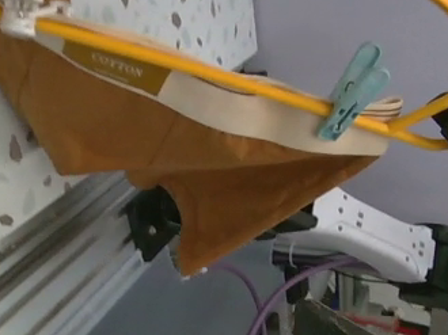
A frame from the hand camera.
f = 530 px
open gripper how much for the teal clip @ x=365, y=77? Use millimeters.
~19 mm
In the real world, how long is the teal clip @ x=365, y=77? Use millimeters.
~54 mm
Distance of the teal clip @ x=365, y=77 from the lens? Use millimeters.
~262 mm
